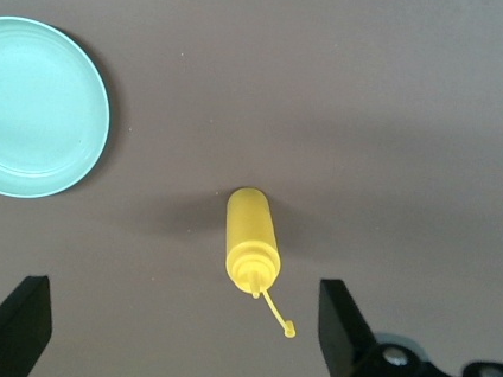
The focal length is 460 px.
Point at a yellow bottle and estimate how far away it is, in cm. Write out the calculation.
Position in the image: (249, 238)
Edges: (227, 270), (280, 259)
Size in the image = sqrt((280 - 227)^2 + (270 - 259)^2) = 54 px
Real size ≈ 4.8 cm
Depth = focal length * real size / size in the image = 460 * 4.8 / 54 = 40.9 cm
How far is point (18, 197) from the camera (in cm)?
54.0
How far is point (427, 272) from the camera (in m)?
0.550
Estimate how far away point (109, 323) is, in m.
0.578
